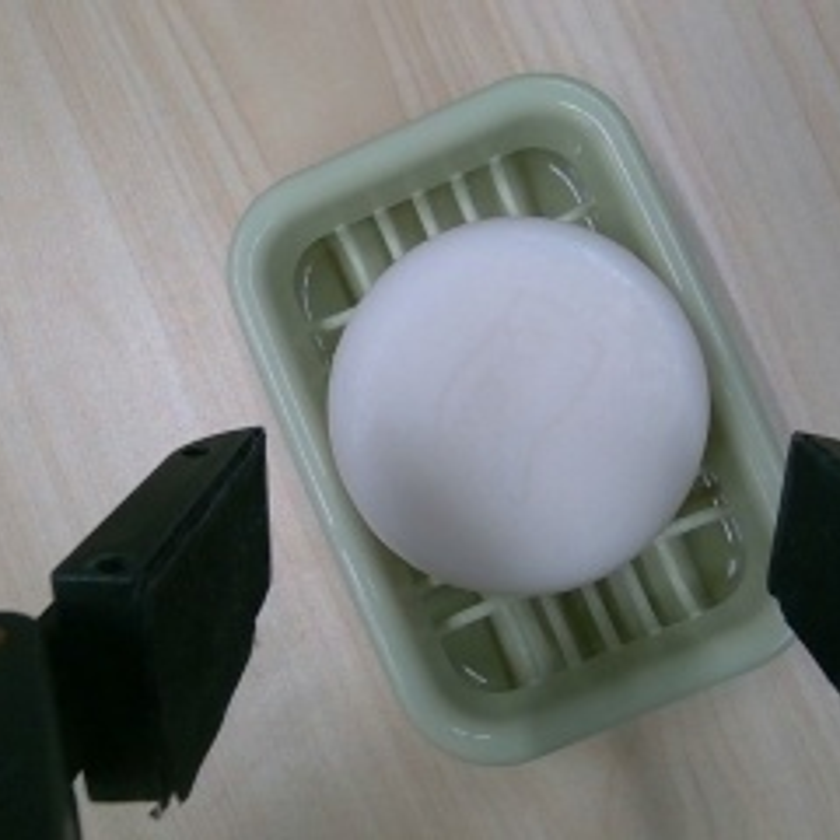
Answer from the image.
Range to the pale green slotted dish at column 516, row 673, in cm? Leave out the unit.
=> 16.0
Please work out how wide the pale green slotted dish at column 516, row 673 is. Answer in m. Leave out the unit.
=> 0.086
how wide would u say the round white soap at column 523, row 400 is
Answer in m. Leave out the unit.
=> 0.063
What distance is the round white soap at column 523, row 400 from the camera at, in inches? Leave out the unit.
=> 4.9
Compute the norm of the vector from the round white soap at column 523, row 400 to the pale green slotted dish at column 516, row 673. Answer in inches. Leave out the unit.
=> 2.6
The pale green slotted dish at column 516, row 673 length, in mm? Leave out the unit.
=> 122
